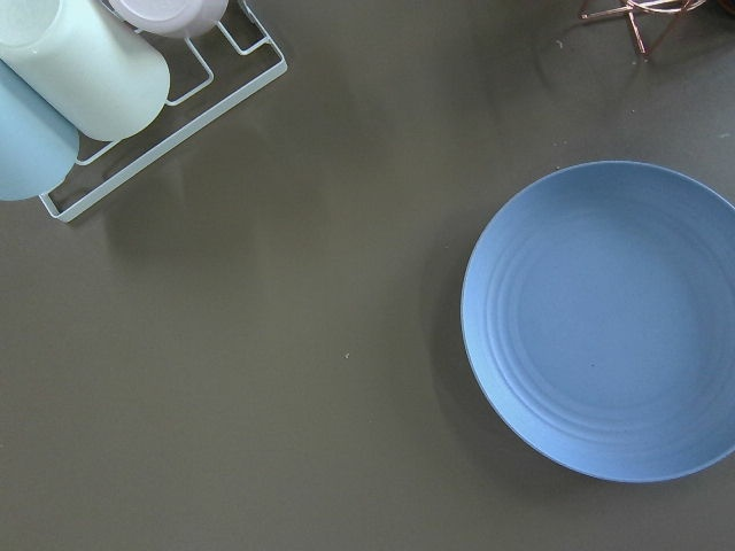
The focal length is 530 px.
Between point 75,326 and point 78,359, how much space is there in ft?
0.088

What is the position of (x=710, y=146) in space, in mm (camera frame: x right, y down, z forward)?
(269, -103, 417)

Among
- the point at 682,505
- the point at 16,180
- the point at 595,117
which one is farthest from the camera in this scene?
the point at 595,117

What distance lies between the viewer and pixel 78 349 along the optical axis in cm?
42.2

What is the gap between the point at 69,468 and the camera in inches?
16.01

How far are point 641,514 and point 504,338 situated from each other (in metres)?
0.155

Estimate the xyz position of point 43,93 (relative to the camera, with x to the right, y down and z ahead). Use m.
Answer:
(-0.196, -0.111, 0.320)

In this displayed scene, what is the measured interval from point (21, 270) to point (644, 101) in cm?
52.4

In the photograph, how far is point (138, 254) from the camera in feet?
1.416

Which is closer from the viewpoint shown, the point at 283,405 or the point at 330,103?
the point at 283,405

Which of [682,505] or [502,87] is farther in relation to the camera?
[502,87]

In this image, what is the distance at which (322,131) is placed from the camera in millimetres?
438

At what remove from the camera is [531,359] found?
1.290 feet

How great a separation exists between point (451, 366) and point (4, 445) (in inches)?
13.89

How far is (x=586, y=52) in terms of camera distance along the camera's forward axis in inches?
17.12

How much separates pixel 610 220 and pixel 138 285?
1.225ft

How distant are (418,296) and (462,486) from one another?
0.465ft

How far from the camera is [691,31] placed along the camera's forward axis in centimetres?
43.2

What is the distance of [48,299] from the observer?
430 millimetres

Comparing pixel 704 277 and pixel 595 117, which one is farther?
pixel 595 117

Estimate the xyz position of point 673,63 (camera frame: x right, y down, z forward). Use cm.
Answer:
(24.7, -17.3, 42.9)

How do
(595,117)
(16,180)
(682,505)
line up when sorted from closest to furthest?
1. (16,180)
2. (682,505)
3. (595,117)

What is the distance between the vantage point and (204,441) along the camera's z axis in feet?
1.323
